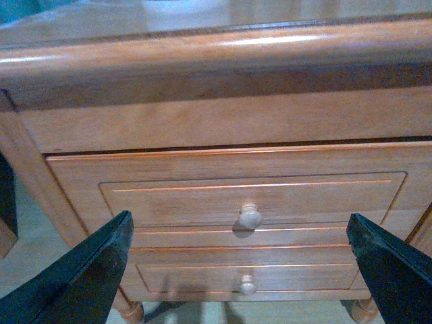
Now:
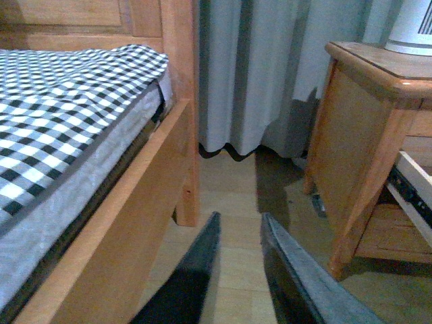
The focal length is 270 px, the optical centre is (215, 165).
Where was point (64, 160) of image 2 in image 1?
out of view
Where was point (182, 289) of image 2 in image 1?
on the gripper
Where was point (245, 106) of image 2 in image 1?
hidden
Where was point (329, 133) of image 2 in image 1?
hidden
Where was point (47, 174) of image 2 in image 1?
out of view
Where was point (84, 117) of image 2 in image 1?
out of view
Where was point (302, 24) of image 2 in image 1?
out of view
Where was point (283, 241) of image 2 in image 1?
on the gripper
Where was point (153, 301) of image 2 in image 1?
on the gripper
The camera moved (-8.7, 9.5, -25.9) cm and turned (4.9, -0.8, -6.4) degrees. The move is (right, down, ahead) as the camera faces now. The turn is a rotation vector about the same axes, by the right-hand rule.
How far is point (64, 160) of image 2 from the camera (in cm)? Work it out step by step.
Match in image 1: out of view, so can't triangulate
Depth ≈ 22.0 cm
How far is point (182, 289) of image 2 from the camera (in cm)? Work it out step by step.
Match in image 1: it moves with the camera, so can't triangulate
Depth ≈ 6.3 cm
